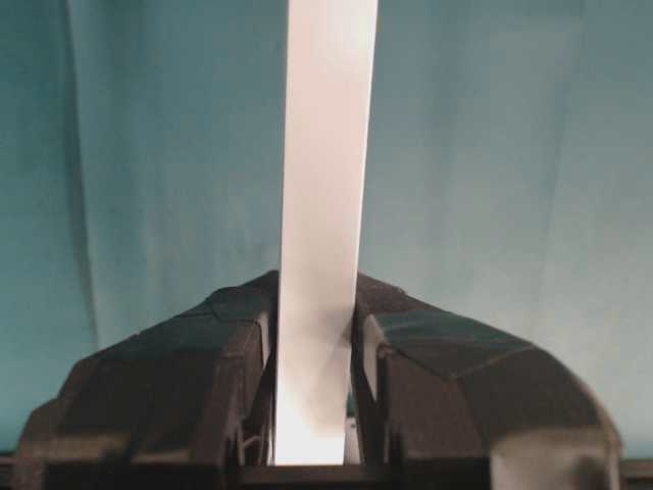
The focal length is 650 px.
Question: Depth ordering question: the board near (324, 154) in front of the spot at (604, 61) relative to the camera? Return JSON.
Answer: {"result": true}

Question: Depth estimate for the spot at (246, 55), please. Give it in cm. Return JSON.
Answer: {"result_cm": 43.6}

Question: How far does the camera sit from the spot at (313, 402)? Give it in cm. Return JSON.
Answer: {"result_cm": 13.3}

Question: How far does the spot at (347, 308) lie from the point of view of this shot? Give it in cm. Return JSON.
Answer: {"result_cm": 12.7}

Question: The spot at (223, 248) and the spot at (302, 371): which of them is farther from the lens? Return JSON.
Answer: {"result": "spot at (223, 248)"}

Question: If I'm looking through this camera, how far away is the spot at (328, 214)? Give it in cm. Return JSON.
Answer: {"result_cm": 12.1}

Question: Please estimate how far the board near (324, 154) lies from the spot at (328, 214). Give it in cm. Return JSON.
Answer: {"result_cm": 1.1}

